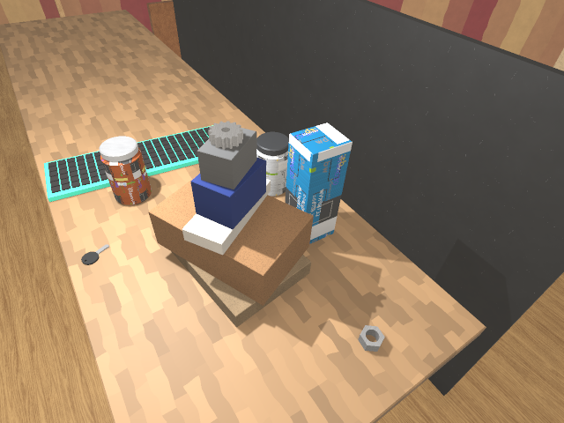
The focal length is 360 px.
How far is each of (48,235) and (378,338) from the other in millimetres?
1498

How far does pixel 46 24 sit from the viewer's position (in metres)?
1.504

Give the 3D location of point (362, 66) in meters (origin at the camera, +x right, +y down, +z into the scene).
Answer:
(0.203, -0.366, 0.909)

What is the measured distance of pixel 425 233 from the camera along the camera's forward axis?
937mm

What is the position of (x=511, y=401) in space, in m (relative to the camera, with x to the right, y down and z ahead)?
(0.710, 0.587, 1.115)

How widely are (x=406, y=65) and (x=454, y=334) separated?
1.864ft

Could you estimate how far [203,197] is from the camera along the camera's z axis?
50.6 centimetres

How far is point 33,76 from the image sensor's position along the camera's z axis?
1150mm

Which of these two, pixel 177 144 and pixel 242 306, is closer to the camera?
pixel 242 306

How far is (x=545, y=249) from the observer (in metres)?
0.691

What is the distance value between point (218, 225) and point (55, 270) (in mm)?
1190

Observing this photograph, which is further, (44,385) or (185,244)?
(44,385)

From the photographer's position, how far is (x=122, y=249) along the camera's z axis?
2.156ft

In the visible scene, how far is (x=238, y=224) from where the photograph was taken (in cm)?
53.3

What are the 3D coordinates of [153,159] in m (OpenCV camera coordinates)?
(-0.296, -0.121, 0.832)

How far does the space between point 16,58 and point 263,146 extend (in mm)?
1108

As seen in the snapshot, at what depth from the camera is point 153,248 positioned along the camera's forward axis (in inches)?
26.05

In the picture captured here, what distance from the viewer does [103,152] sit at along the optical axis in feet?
2.163

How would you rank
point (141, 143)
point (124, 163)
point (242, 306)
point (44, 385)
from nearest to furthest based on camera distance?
1. point (242, 306)
2. point (124, 163)
3. point (141, 143)
4. point (44, 385)

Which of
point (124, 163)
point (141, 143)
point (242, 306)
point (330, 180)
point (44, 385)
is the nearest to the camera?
point (242, 306)

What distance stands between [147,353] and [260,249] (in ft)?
0.726

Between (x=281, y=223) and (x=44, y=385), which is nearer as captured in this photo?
(x=281, y=223)

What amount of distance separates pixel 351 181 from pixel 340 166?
0.546m
